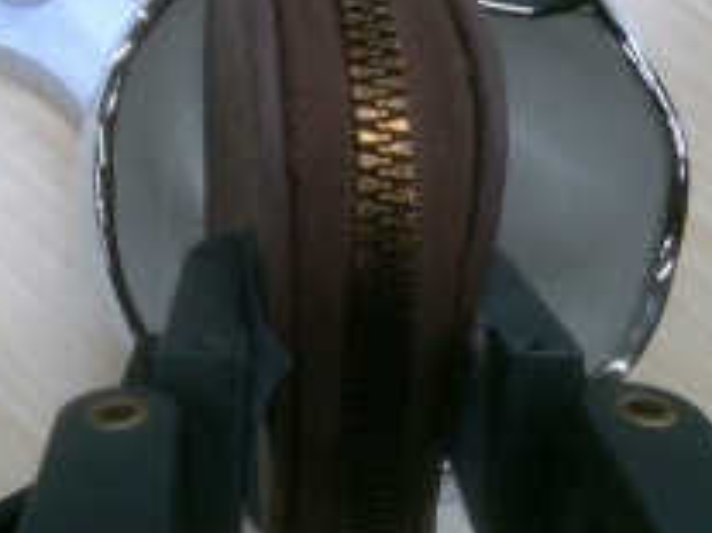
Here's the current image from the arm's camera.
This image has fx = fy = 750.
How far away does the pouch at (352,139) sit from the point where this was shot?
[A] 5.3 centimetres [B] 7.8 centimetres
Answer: B
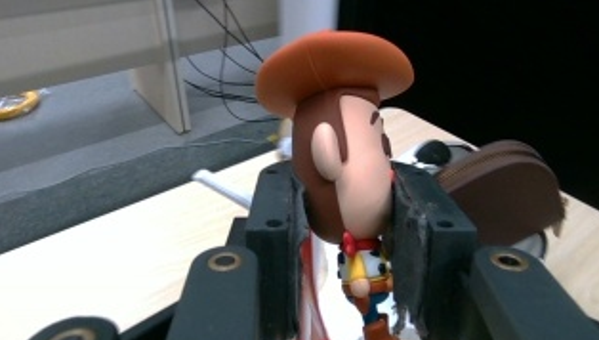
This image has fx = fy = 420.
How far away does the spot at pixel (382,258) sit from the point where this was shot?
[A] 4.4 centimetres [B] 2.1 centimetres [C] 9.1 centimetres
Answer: C
